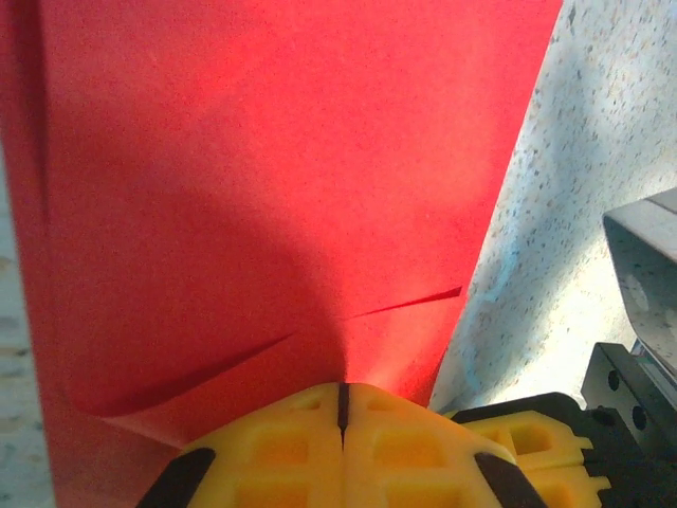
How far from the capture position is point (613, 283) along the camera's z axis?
26.2 cm

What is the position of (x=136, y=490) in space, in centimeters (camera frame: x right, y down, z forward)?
(-3.3, 3.9, 6.6)

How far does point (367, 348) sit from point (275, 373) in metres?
0.024

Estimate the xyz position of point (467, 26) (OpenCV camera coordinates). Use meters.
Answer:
(0.025, -0.043, 0.078)

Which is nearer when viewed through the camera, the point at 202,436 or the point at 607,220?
the point at 202,436

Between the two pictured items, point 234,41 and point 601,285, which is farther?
point 601,285

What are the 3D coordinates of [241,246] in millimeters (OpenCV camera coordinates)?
(-15, -1, 64)

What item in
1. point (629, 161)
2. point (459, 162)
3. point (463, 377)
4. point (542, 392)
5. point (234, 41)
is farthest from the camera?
point (542, 392)

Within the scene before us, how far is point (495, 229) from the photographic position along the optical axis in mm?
119

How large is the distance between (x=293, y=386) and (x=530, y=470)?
2.85 inches

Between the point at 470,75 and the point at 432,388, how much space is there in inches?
3.43

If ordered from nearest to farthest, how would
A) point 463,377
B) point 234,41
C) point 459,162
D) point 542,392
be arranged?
point 234,41 < point 459,162 < point 463,377 < point 542,392

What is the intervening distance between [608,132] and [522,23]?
0.298ft

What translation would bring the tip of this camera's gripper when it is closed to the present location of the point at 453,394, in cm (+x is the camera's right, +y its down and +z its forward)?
(3.9, 1.5, 5.0)

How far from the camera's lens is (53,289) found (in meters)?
0.048

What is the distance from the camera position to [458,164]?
9.2 cm

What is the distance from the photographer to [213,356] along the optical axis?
2.68 inches

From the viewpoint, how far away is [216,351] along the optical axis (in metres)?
0.068

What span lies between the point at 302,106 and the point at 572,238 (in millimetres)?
153

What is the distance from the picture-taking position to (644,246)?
0.092 m

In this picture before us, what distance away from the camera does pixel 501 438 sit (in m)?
0.122

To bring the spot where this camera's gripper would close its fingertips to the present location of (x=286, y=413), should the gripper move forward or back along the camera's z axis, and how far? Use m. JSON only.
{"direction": "back", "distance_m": 0.019}

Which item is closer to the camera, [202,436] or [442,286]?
[202,436]

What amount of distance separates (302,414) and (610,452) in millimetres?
89

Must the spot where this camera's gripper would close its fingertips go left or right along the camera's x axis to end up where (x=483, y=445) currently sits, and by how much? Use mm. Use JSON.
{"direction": "right", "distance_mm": 22}

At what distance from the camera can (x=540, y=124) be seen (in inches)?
4.53

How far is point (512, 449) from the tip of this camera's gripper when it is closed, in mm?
61
